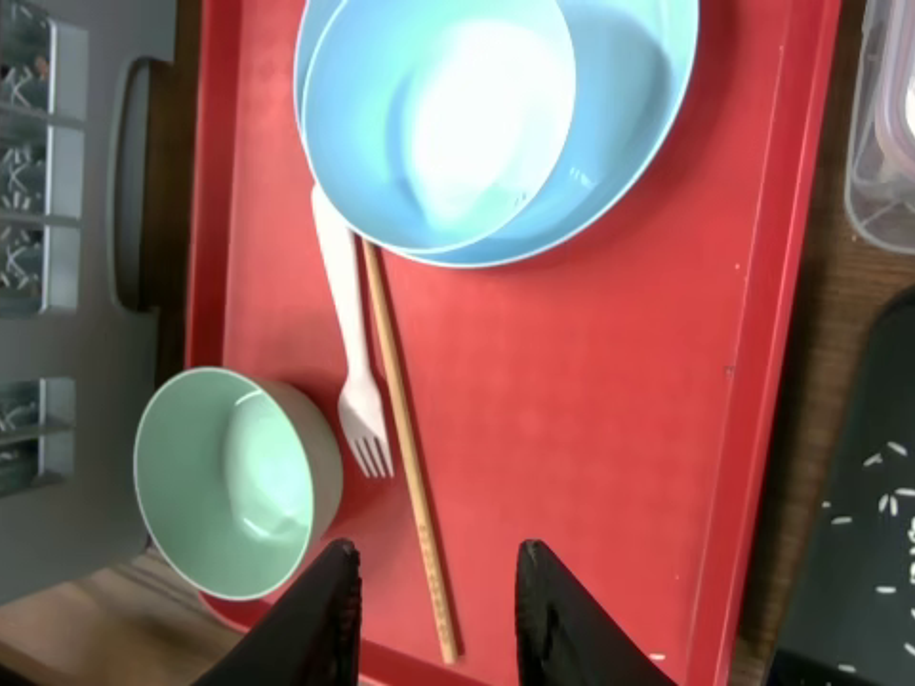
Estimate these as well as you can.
**Question:** Quick one: fingertip distance to the white fork?
1. 22.4 cm
2. 48.5 cm
**Answer:** 1

